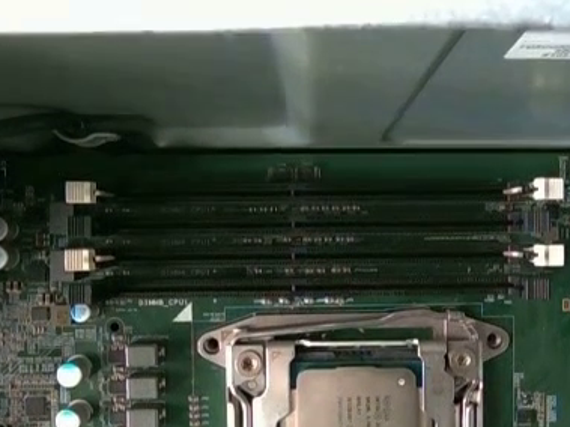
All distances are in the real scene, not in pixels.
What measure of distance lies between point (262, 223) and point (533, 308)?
95 mm

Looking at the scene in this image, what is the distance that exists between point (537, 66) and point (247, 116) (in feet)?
0.280

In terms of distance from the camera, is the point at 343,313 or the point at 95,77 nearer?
the point at 95,77

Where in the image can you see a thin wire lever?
(336,317)

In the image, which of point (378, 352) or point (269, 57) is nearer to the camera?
point (269, 57)

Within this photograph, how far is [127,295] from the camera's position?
0.638 ft

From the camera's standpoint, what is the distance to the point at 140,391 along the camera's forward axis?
7.53 inches

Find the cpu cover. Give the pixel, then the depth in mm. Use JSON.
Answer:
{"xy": [256, 415], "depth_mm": 190}

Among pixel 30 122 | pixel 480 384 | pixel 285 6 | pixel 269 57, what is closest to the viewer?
pixel 285 6

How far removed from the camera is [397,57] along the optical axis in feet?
0.330

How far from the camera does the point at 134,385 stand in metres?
0.191

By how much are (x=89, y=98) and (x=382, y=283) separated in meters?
0.104

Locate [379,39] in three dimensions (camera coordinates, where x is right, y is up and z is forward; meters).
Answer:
(0.015, 0.027, 0.093)

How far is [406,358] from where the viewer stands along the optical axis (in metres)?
0.190

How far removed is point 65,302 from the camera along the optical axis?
0.659ft

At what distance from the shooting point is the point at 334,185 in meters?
0.197

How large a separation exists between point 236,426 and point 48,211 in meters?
0.094

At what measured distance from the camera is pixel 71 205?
0.630 ft

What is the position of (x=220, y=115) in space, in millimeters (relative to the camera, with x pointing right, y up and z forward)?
(-18, 27, 169)
